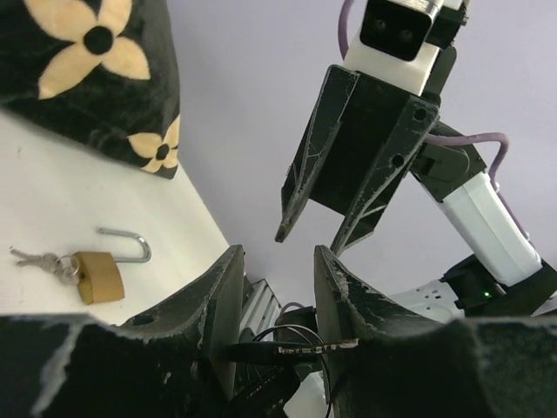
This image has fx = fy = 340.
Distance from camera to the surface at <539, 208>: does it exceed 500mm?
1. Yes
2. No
1. Yes

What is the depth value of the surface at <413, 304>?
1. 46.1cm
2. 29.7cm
1. 46.1cm

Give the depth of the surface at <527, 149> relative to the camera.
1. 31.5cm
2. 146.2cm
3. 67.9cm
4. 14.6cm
3. 67.9cm

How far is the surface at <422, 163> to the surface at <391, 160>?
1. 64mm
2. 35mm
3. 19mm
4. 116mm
4. 116mm

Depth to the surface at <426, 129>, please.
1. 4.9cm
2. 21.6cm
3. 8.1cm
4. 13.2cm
2. 21.6cm

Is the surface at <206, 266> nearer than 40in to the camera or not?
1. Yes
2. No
1. Yes

